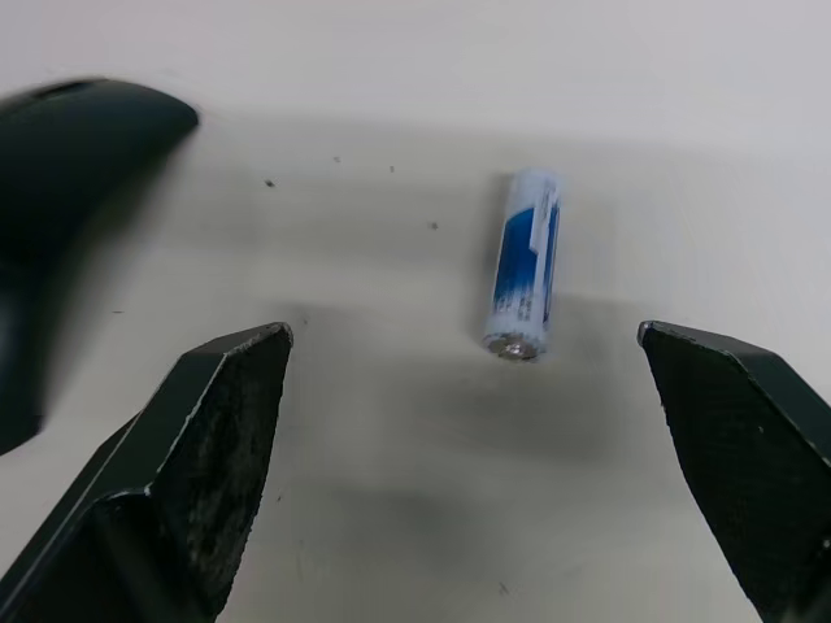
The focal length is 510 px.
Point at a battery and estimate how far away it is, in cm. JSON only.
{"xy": [523, 279], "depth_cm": 10.7}
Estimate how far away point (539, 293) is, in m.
0.107
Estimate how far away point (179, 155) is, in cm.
13.5
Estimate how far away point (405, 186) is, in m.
0.129
